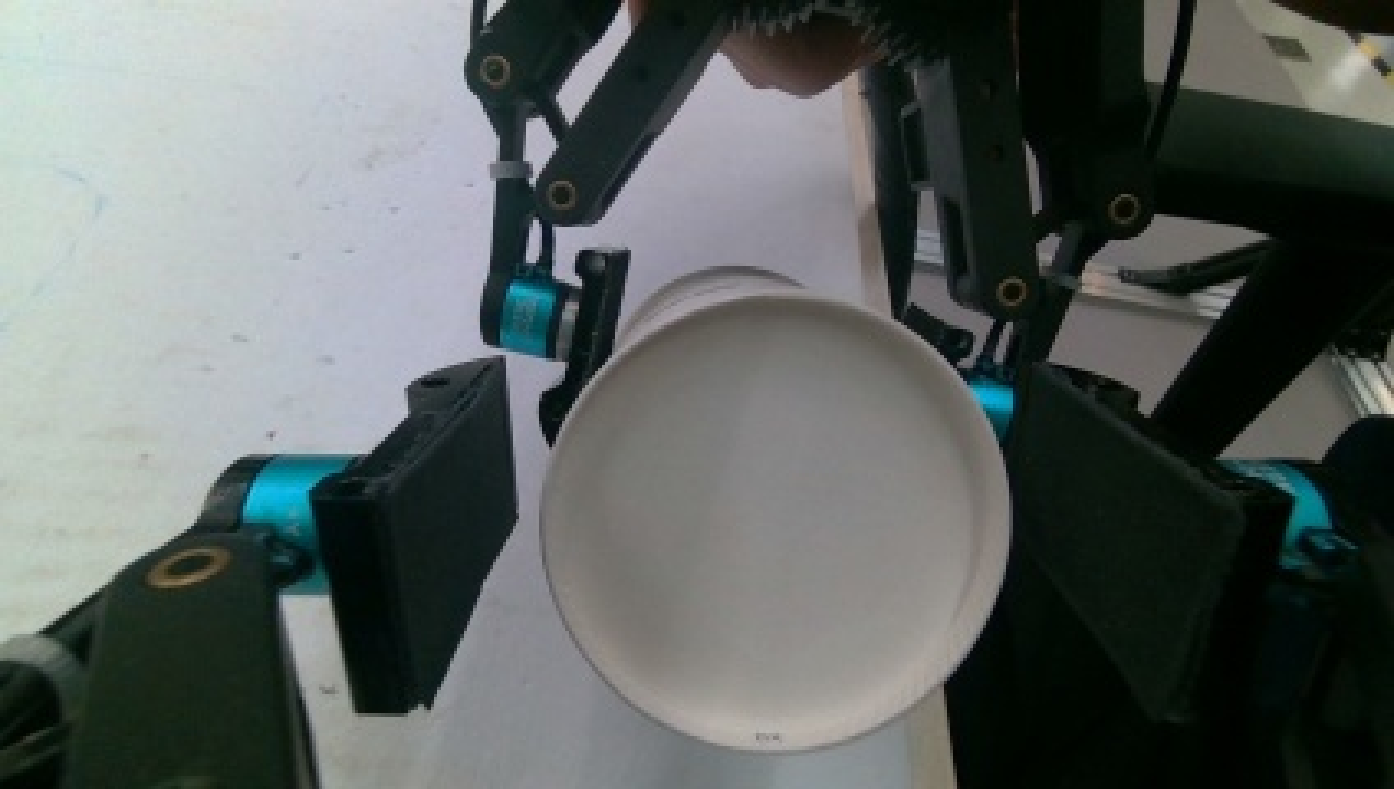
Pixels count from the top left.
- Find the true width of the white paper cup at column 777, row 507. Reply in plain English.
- The real-world width of the white paper cup at column 777, row 507 is close to 5 cm.
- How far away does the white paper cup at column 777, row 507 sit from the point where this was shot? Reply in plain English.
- The white paper cup at column 777, row 507 lies at roughly 8 cm from the camera.
